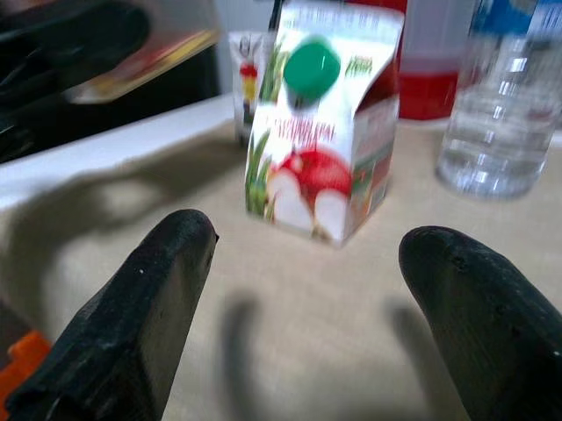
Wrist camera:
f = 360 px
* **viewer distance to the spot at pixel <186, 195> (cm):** 25
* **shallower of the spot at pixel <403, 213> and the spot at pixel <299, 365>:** spot at pixel <299, 365>
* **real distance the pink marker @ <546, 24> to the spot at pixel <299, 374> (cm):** no pink marker in view
